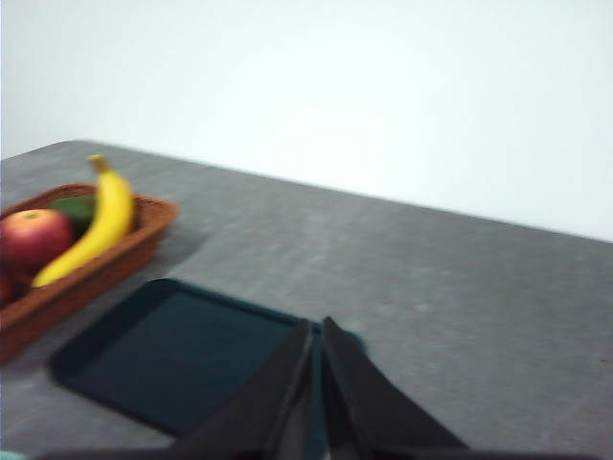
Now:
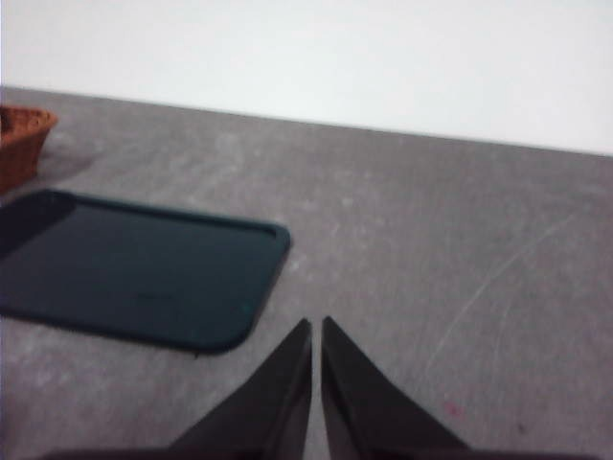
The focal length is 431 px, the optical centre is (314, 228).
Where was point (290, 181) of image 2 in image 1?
[370, 277]
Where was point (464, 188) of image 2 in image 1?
[545, 298]
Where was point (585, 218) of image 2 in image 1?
out of view
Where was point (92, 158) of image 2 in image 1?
[201, 239]
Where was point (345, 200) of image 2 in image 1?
[420, 306]
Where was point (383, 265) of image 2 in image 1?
[451, 393]
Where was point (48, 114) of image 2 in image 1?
[170, 208]
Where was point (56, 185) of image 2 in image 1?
[172, 270]
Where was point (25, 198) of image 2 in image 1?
[148, 286]
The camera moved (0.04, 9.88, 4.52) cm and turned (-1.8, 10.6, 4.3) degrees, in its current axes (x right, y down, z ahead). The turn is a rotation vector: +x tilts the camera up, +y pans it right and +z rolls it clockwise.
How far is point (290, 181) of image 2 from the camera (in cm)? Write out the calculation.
In image 1: (370, 277)
Lens distortion: small
Corrected for the turn = (370, 277) rotated by (1.8, -10.6, -4.3) degrees = (293, 262)
Parallax in y = 262 - 181 = 81 px
Pixels from centre = 262 - 228 = 34 px
Depth = (focal length · move down - pixels from centre · move ahead) / parallax = (431 · 9.88 - 34 · 4.52) / 81 = (4258.28 - 153.68) / 81 = 4104.6 / 81 = 50.7 cm
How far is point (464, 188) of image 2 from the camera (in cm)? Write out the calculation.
In image 1: (545, 298)
Lens distortion: small
Corrected for the turn = (545, 298) rotated by (1.8, -10.6, -4.3) degrees = (454, 266)
Parallax in y = 266 - 188 = 78 px
Pixels from centre = 266 - 228 = 38 px
Depth = (focal length · move down - pixels from centre · move ahead) / parallax = (431 · 9.88 - 38 · 4.52) / 78 = (4258.28 - 171.76) / 78 = 4086.52 / 78 = 52.4 cm
